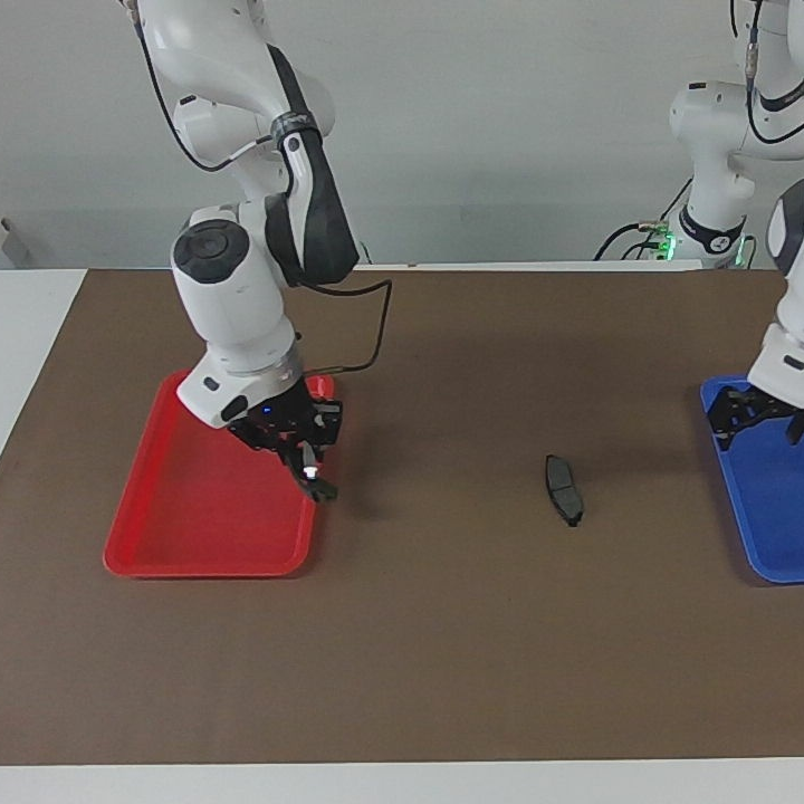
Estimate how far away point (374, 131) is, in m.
1.694
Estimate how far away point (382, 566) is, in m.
0.919
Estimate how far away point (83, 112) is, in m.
1.620
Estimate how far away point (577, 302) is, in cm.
120.5
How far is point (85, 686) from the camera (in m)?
0.822
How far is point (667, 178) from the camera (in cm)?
184.1
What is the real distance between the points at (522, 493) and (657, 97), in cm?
112.9
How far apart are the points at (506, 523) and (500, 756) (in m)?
0.293
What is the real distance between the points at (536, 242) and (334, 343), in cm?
103.0
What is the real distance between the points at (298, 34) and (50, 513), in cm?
112.1
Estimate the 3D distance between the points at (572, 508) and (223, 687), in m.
0.495
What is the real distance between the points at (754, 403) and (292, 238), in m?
0.534
